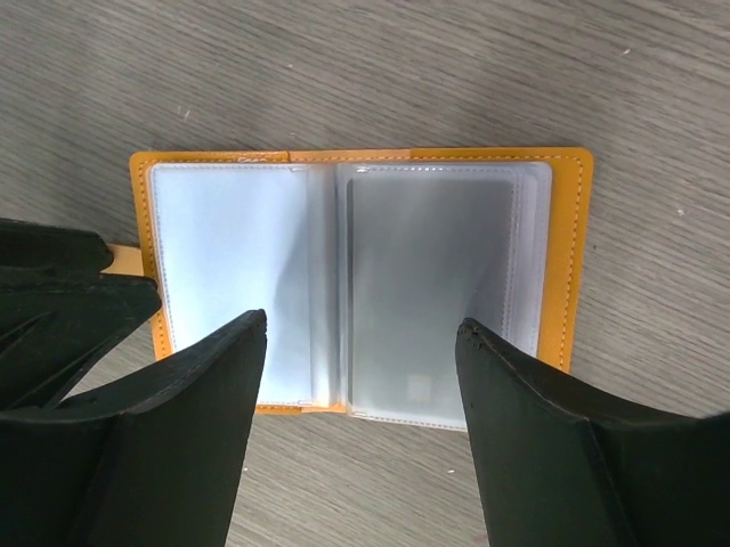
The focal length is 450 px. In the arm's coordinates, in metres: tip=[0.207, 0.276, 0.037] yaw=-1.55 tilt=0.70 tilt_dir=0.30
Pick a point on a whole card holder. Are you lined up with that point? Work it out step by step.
Whole card holder: pixel (366, 251)
Where the gripper would land if it went straight down: (367, 315)
Offset right in the picture ≈ 0.000 m
Offset up in the picture ≈ 0.023 m
Picture right, in the arm's axes = (cos(yaw), sin(yaw)) = (cos(-1.55), sin(-1.55)) = (0.021, -1.000)
Picture up, in the arm's axes = (-sin(yaw), cos(yaw)) = (1.000, 0.021)
Move = offset right × picture right + offset up × picture up = 0.000 × (0.021, -1.000) + 0.023 × (1.000, 0.021) = (0.023, 0.000) m
Target = tip + move = (0.207, 0.276) + (0.023, 0.000) = (0.230, 0.276) m
Length of the move = √(0.023² + 0.000²) = 0.023 m
Lined up (within 0.02 m)? 0.023 ≥ 0.02, so no
